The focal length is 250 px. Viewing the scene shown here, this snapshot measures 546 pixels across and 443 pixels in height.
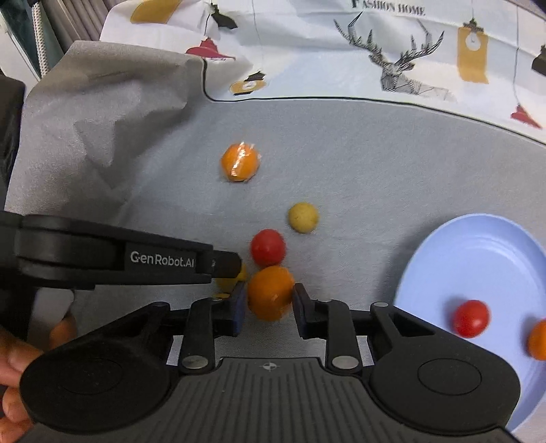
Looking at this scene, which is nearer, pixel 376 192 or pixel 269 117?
pixel 376 192

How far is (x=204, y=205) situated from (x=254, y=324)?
0.447 ft

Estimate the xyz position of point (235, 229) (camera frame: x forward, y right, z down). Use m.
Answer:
(0.243, -0.034, 0.000)

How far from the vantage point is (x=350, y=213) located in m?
0.23

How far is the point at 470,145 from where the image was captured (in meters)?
0.23

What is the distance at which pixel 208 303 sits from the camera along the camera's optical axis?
0.10m

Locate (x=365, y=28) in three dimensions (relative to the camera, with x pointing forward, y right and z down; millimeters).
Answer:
(301, 157, -333)

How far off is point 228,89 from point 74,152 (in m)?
0.28

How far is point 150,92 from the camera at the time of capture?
23.6 cm

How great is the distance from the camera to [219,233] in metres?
0.24

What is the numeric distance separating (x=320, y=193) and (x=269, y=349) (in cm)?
15.2

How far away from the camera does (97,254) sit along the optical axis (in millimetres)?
66

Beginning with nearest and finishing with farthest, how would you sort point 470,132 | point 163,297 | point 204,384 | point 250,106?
point 204,384 → point 163,297 → point 470,132 → point 250,106

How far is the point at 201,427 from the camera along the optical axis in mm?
36

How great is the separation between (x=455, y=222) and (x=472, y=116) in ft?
0.73

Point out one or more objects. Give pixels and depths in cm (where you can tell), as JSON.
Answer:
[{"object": "blue plate", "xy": [477, 245], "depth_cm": 17.7}, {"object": "small orange", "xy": [538, 339]}, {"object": "tomato", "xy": [471, 318], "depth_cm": 13.6}]

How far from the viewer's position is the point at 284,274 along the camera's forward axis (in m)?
0.15

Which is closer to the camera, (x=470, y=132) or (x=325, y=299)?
(x=325, y=299)
